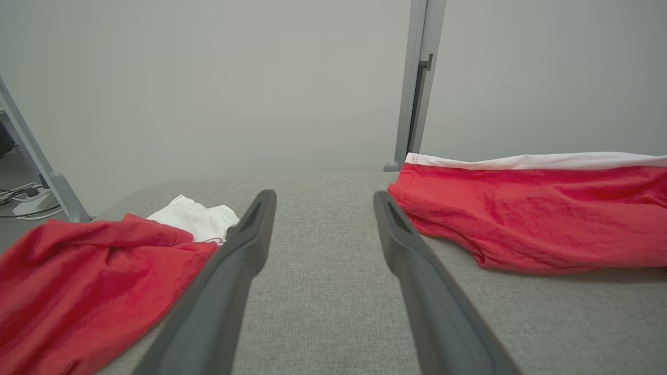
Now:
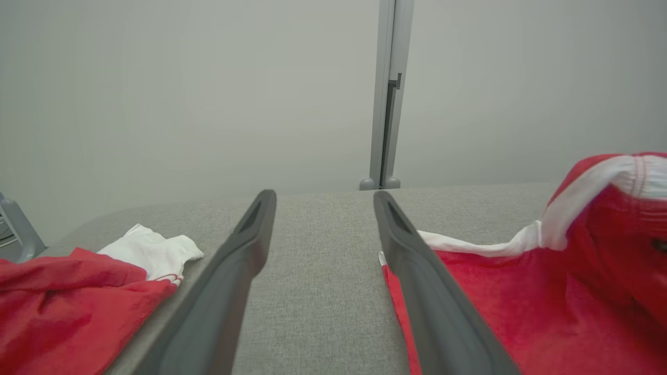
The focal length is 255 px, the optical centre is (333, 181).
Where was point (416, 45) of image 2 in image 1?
[449, 23]
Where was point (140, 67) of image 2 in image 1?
[176, 47]
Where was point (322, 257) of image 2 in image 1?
[352, 230]
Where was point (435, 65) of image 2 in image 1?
[469, 45]
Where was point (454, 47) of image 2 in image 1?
[490, 26]
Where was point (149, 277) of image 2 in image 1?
[196, 240]
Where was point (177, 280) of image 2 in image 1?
[222, 243]
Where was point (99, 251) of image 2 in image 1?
[148, 217]
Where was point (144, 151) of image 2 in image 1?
[179, 129]
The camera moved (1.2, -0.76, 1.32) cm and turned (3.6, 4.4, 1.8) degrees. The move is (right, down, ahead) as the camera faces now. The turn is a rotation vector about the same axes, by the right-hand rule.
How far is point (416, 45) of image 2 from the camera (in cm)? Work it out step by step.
Same point in image 1: (449, 23)
Lens distortion: small
Without the rotation = (449, 23) rotated by (-3.6, -4.4, -1.8) degrees = (418, 46)
Disparity in x = 418 - 416 = 2 px, too small to triangulate
Depth ≈ 53.0 cm
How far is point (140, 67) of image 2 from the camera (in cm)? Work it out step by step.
Same point in image 1: (176, 47)
Lens distortion: small
Without the rotation = (176, 47) rotated by (-3.6, -4.4, -1.8) degrees = (149, 66)
Disparity in x = 149 - 140 = 9 px, too small to triangulate
Depth ≈ 50.6 cm
